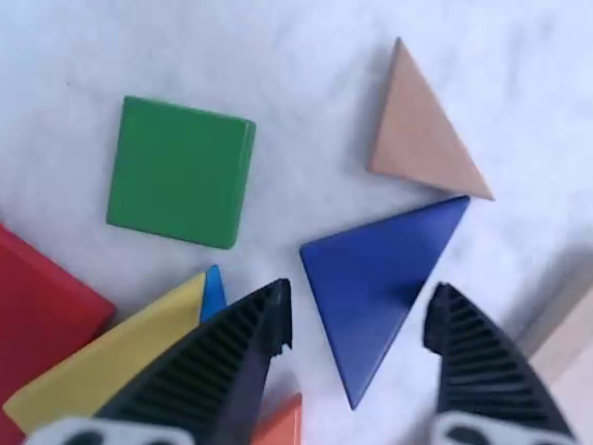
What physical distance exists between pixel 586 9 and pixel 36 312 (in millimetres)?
168

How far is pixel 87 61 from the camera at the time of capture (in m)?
0.127

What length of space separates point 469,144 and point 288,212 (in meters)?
0.052

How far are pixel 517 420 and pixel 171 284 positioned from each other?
0.095 m

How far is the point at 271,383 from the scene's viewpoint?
0.137 metres

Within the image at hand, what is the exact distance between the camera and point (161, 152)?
0.406 feet

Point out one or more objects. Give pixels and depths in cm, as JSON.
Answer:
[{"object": "blue triangle", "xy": [379, 266], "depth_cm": 12.8}, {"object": "green square", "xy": [179, 173], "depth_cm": 12.4}, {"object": "tan triangle", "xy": [417, 135], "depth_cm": 11.8}]

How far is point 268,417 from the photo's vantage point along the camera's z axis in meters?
0.136

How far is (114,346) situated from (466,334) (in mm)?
87

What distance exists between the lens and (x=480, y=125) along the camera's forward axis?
123 mm

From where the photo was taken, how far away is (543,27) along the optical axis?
119 mm

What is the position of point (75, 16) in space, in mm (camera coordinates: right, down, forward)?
(-58, -54, 126)

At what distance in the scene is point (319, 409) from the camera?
0.451ft

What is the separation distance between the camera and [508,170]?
124 millimetres

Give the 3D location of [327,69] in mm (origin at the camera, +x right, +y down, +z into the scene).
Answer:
(8, -41, 124)
